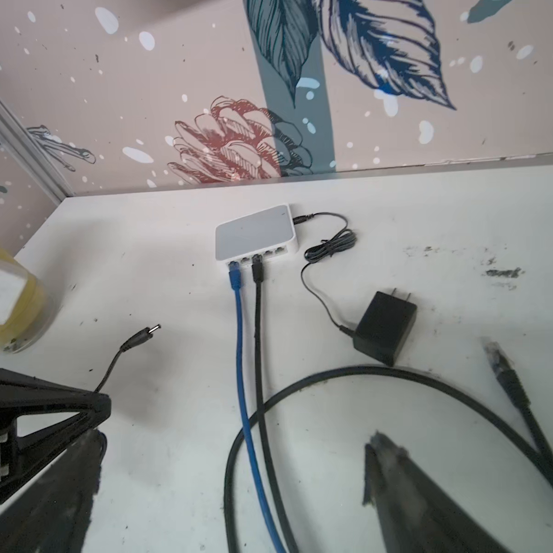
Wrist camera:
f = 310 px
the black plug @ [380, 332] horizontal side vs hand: Right.
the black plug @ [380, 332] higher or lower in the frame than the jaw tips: Higher.
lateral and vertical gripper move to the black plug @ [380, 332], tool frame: Right by 12 cm and down by 7 cm.
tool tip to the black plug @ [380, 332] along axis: 15 cm.
